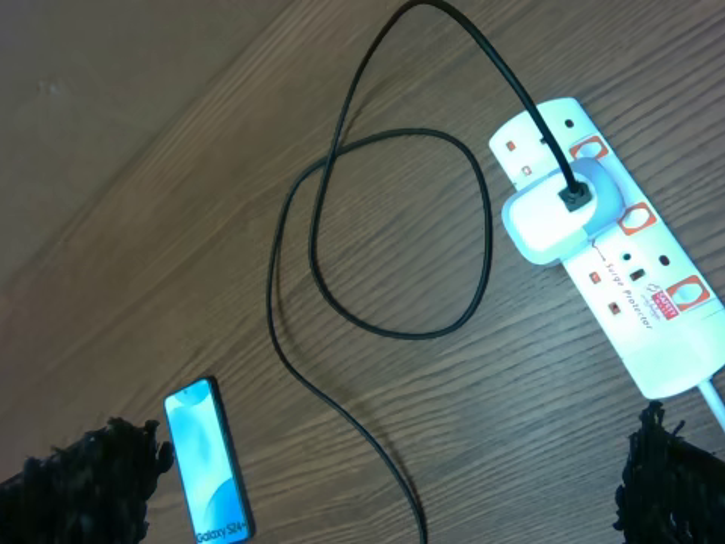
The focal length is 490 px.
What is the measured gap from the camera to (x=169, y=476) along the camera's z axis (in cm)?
53.3

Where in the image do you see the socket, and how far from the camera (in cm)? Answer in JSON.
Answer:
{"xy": [641, 295], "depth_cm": 28.8}

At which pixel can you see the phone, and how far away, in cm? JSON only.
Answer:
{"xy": [206, 460], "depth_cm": 49.6}

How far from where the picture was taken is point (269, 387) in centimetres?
47.1

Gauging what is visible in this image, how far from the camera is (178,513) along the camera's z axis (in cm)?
52.2

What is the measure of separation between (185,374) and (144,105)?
294mm

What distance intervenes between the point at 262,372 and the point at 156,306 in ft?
0.56

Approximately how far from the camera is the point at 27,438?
684 mm

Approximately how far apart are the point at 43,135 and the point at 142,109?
0.339ft

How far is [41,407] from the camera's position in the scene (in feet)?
2.21

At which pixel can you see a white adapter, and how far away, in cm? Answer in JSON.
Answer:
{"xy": [550, 215], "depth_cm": 29.1}

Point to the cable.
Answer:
(381, 136)

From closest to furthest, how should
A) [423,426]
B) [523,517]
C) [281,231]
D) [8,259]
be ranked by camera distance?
[523,517]
[423,426]
[281,231]
[8,259]

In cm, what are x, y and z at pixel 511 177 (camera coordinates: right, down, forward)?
(10.5, -6.6, 33.8)

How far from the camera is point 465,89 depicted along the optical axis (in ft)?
1.27

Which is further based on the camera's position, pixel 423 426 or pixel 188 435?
pixel 188 435

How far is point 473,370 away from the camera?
36.8 cm

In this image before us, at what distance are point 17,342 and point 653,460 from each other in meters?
0.83

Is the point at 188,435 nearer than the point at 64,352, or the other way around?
the point at 188,435

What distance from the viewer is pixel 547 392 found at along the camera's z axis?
33.8cm

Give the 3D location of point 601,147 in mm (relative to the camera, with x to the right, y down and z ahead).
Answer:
(158, -82, 312)
